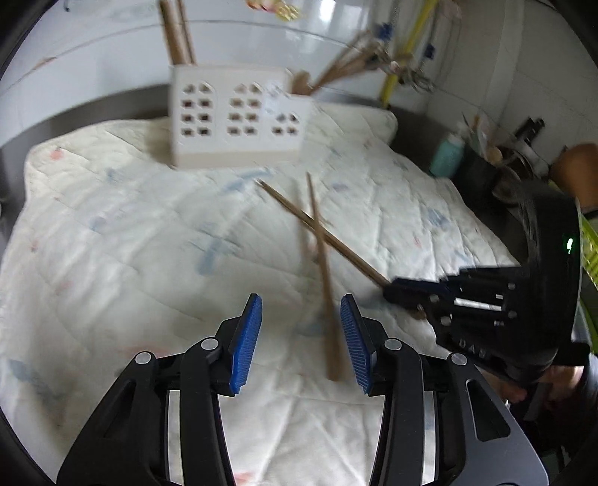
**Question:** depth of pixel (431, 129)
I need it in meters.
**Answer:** 0.538 m.

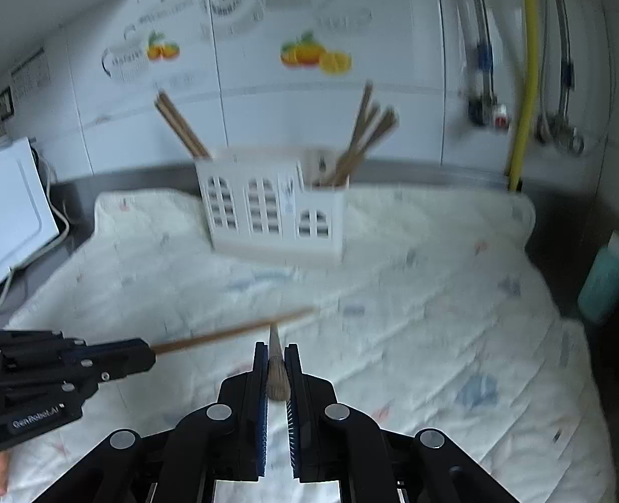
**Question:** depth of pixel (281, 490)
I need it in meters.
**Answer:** 0.167 m.

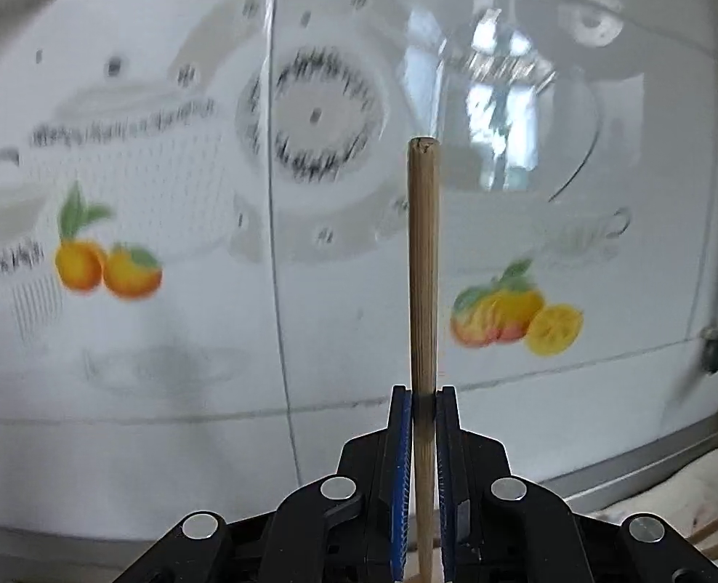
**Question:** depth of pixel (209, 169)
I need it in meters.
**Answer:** 0.207 m.

